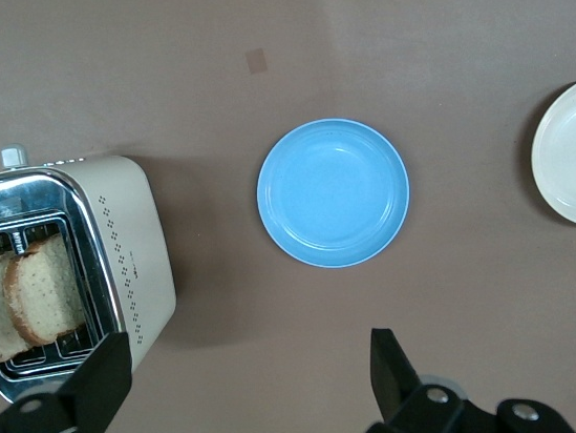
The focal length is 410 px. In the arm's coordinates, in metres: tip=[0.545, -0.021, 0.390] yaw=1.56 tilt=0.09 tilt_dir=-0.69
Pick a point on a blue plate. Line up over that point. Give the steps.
Blue plate: at (333, 185)
Going straight down, the gripper lands at: (288, 185)
Offset right in the picture ~ 0.060 m
Offset up in the picture ~ 0.000 m
Picture right, in the arm's axes = (cos(yaw), sin(yaw)) = (cos(1.56), sin(1.56)) = (0.011, 1.000)
Picture up, in the arm's axes = (-sin(yaw), cos(yaw)) = (-1.000, 0.011)
Move = offset right * picture right + offset up * picture up = 0.060 * (0.011, 1.000) + 0.000 * (-1.000, 0.011) = (0.001, 0.060) m
Target = tip + move = (0.545, -0.021) + (0.001, 0.060) = (0.546, 0.039) m
Length of the move = sqrt(0.001**2 + 0.060**2) = 0.060 m
Lined up before moving (within 0.02 m)? 0.060 >= 0.02, so no
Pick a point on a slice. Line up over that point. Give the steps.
Slice: at (43, 301)
Going straight down, the gripper lands at: (288, 185)
Offset right in the picture ~ -0.228 m
Offset up in the picture ~ -0.078 m
Picture right, in the arm's axes = (cos(yaw), sin(yaw)) = (cos(1.56), sin(1.56)) = (0.011, 1.000)
Picture up, in the arm's axes = (-sin(yaw), cos(yaw)) = (-1.000, 0.011)
Move = offset right * picture right + offset up * picture up = -0.228 * (0.011, 1.000) + (-0.078) * (-1.000, 0.011) = (0.075, -0.229) m
Target = tip + move = (0.545, -0.021) + (0.075, -0.229) = (0.620, -0.250) m
Length of the move = sqrt(0.075**2 + (-0.229)**2) = 0.241 m
Lined up before moving (within 0.02 m)? 0.241 >= 0.02, so no
